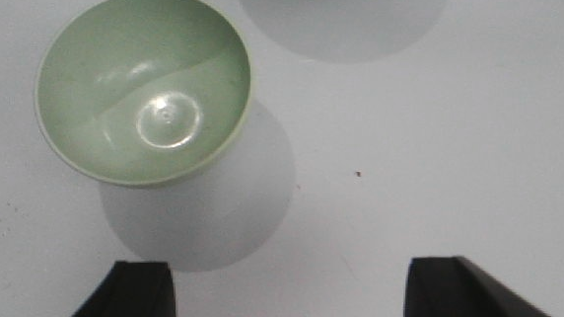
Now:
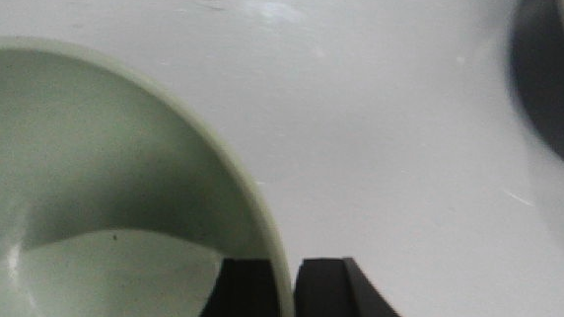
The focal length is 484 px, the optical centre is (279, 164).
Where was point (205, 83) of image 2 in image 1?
out of view
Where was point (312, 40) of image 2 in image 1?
out of view
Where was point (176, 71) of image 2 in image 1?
out of view
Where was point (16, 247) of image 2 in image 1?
out of view
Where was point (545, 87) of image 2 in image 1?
out of view
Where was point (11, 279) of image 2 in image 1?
out of view
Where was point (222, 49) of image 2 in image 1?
out of view
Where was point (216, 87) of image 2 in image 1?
out of view
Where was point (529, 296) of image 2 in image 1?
[263, 80]
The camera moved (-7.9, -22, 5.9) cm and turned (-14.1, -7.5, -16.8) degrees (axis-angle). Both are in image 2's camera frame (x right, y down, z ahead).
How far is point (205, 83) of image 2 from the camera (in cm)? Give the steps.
Same point in image 1: out of view, so can't triangulate
Depth by eye ≈ 31.0 cm
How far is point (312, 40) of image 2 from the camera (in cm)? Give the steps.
Same point in image 1: out of view, so can't triangulate
Depth by eye ≈ 30.8 cm
